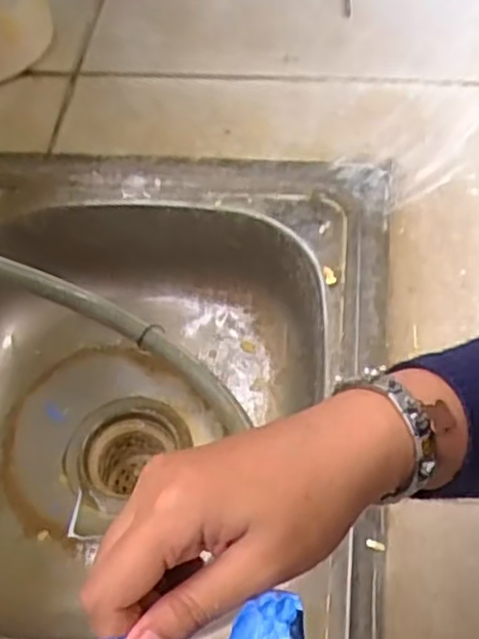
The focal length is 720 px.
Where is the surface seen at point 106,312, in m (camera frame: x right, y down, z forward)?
(-0.108, -0.003, 0.591)

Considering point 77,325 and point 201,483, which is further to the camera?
point 77,325

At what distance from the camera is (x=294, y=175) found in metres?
0.610

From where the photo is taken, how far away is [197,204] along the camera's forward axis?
0.619m

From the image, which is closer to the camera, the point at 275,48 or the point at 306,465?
the point at 306,465

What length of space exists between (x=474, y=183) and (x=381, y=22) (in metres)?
0.219

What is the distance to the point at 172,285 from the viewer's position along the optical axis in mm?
669

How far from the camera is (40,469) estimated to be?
0.603 metres

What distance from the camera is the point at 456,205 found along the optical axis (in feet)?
1.898

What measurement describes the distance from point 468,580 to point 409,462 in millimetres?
178

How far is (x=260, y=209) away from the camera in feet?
1.983

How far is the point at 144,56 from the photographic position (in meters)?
0.709

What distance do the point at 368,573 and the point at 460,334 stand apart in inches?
7.45

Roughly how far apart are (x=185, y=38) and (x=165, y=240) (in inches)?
8.48

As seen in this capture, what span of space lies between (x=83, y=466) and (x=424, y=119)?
41.9cm

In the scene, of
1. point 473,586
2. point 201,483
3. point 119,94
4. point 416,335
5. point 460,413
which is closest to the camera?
point 201,483

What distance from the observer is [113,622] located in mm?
236

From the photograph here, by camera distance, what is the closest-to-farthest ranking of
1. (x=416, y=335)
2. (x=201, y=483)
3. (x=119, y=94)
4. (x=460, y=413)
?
1. (x=201, y=483)
2. (x=460, y=413)
3. (x=416, y=335)
4. (x=119, y=94)

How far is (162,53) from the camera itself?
71.2 cm

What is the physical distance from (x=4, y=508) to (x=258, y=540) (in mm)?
399

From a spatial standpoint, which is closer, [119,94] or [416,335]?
[416,335]

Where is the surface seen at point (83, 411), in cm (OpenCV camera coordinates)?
(-13.8, 8.4, 63.5)

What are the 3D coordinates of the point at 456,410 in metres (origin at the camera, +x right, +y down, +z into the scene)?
(0.088, 0.038, 0.285)
